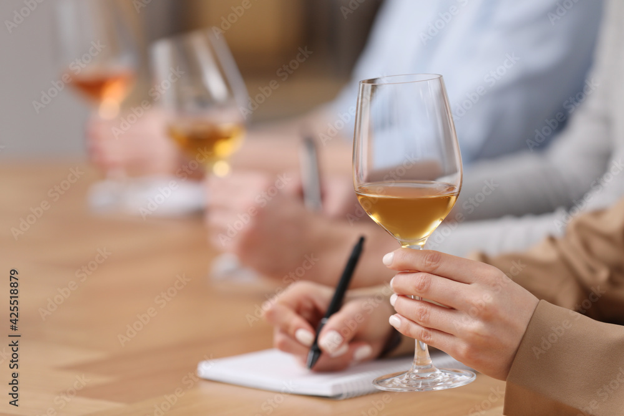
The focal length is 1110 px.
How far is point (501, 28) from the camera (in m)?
1.298
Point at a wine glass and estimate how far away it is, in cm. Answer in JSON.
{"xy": [408, 184], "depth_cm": 67.6}
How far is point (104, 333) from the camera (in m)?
0.871
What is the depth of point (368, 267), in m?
0.942
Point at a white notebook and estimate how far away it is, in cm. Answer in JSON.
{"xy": [304, 378], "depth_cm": 73.8}
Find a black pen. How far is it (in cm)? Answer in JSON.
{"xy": [335, 300], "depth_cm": 76.9}
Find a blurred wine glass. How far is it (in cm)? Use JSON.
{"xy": [200, 97], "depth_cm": 115.4}
